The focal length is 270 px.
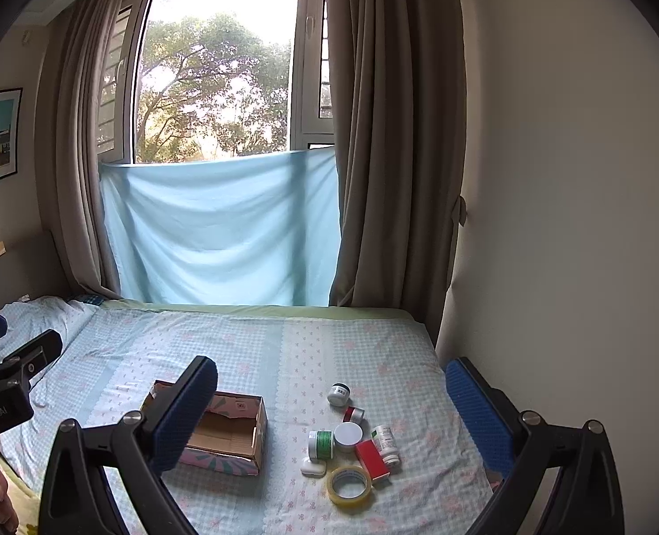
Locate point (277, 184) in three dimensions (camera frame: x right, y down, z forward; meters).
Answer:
(-0.225, -0.365, 1.134)

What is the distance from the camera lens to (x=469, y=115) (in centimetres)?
83.1

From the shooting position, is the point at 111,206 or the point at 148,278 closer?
the point at 111,206

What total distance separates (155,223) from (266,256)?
61.7 cm

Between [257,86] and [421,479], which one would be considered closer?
[421,479]

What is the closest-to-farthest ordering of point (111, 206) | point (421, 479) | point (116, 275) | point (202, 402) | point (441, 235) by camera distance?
1. point (202, 402)
2. point (421, 479)
3. point (441, 235)
4. point (111, 206)
5. point (116, 275)

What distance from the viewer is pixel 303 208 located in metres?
1.179

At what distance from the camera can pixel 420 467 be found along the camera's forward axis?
483 millimetres

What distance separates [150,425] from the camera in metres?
0.060

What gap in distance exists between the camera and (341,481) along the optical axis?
466mm

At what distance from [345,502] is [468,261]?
887mm

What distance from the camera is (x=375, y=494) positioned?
1.406 ft

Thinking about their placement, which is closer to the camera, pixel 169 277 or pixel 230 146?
pixel 230 146

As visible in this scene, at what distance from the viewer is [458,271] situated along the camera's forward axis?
3.315 feet

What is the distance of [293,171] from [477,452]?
47.56 inches

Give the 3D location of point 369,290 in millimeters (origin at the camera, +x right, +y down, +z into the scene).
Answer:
(165, 93, 1115)

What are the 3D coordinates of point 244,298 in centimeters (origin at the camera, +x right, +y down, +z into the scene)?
(-43.1, 15.3, 131.7)

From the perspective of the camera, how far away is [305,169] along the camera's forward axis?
43.98 inches

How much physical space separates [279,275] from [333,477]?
0.976 m

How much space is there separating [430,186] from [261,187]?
2.318 feet

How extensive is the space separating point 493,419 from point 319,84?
1251mm

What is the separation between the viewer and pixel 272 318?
103.3 centimetres

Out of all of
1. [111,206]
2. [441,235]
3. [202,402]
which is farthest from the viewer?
[111,206]
